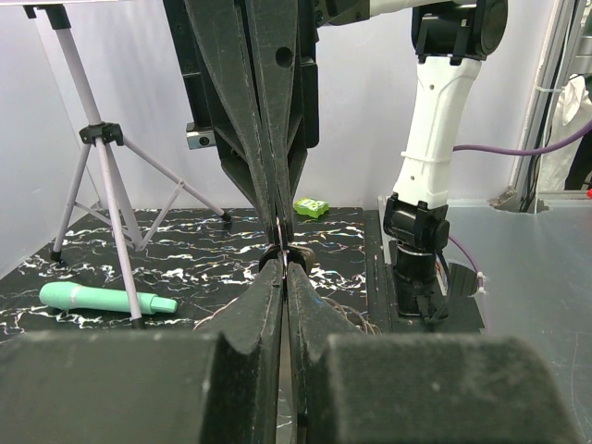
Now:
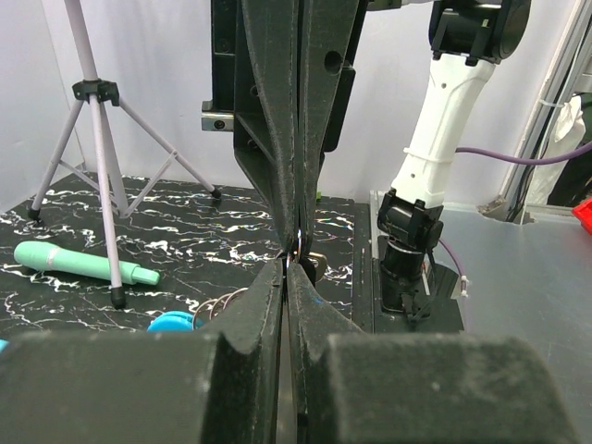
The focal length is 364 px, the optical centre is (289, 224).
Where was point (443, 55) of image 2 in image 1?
[428, 58]
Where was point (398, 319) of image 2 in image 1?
[415, 323]
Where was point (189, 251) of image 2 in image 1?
[204, 276]
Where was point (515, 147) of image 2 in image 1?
[519, 137]
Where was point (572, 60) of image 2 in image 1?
[563, 44]
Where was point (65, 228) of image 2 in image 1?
[85, 266]
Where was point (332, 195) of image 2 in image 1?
[340, 206]
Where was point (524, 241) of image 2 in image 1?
[539, 230]
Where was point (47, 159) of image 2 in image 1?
[63, 202]
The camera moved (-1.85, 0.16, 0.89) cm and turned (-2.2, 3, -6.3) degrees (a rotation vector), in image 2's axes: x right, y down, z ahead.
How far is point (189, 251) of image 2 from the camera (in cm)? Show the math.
In image 1: (204, 276)
Lens distortion: small
With the camera's turn undone = (204, 276) rotated by (2.2, -3, 6.3) degrees = (180, 252)
Parallax in x = 180 - 189 = -9 px, too small to triangulate
Estimated depth: about 64.3 cm
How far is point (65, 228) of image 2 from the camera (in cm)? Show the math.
In image 1: (85, 266)
Lens distortion: small
With the camera's turn undone = (85, 266) rotated by (2.2, -3, 6.3) degrees = (57, 229)
Parallax in x = 57 - 65 = -8 px, too small to triangulate
Estimated depth: about 69.1 cm
